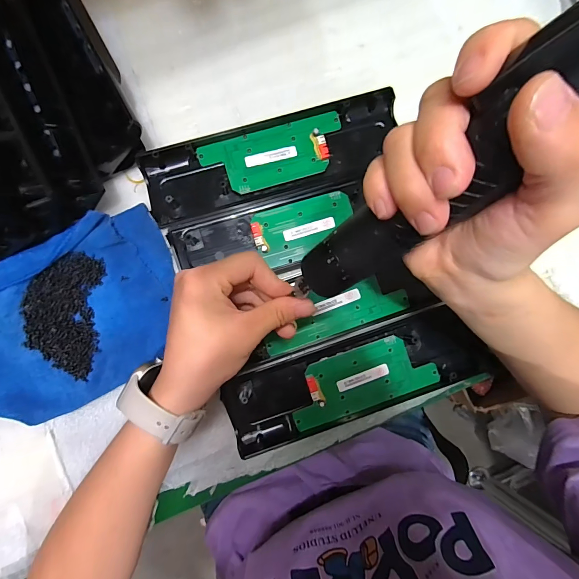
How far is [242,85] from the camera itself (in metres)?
0.352

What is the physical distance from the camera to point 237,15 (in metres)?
0.363

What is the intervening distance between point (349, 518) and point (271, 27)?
0.470m

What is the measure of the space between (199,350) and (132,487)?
0.117 m

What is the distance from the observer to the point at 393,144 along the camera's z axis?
0.155m

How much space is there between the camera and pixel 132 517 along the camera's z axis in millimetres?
246

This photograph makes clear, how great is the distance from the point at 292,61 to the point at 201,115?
0.107 meters

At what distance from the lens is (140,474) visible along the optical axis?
234mm

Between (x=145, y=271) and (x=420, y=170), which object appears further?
(x=145, y=271)

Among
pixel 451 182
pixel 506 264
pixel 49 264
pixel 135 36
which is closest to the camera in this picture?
pixel 451 182

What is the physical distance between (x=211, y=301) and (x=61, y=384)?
194mm

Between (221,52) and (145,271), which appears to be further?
(221,52)

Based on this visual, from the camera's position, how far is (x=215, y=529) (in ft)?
1.413

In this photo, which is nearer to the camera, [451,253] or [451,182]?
[451,182]

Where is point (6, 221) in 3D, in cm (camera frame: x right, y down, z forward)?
(-21.4, -5.0, 25.3)

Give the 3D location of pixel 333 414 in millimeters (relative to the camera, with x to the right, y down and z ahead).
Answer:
(39, 114, 304)

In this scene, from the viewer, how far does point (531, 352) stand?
231 millimetres

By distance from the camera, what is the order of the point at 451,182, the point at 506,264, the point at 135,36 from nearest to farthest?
the point at 451,182, the point at 506,264, the point at 135,36

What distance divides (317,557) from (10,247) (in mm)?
344

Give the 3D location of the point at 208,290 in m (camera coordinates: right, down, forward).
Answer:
(-0.051, 0.001, 0.210)

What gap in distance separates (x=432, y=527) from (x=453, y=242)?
206mm

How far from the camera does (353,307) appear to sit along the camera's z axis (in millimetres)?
318

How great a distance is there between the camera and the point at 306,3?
0.365 metres
